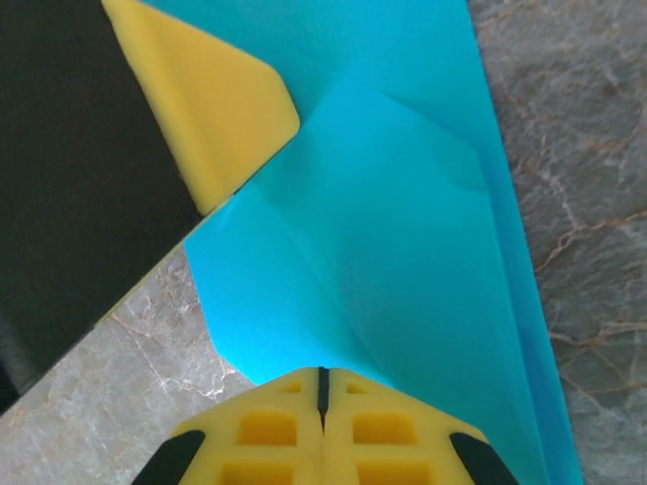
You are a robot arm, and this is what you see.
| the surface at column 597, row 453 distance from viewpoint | 8.0 cm |
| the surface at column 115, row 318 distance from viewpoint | 15.4 cm |
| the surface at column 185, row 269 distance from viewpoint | 12.6 cm |
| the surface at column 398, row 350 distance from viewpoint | 9.5 cm |
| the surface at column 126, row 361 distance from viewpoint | 15.8 cm |
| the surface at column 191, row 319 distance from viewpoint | 13.1 cm |
